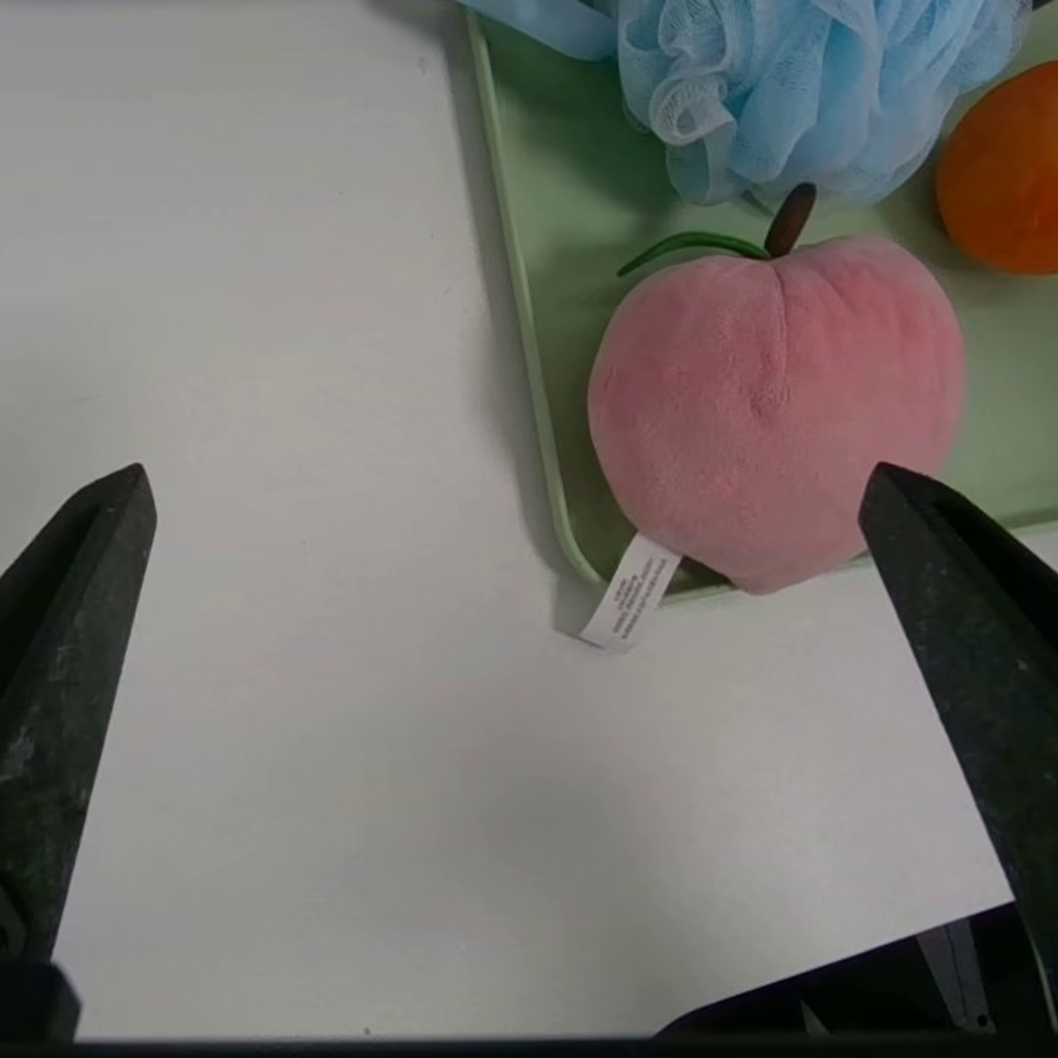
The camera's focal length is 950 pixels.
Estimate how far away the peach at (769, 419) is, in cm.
28.2
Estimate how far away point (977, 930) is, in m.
0.368
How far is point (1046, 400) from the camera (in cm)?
39.0
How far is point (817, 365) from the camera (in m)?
0.263
